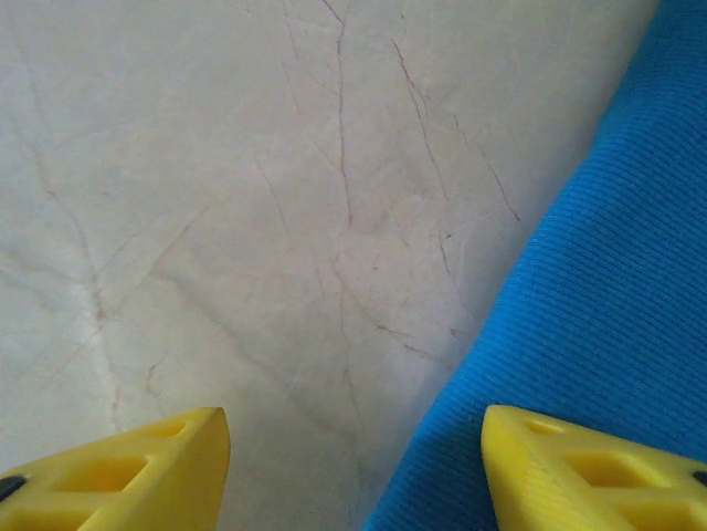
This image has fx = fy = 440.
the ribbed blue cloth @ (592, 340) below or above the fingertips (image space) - Above.
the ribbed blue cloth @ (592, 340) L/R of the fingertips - Right.
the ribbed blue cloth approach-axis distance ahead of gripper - 0.01 meters.
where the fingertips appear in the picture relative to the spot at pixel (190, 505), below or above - Above.
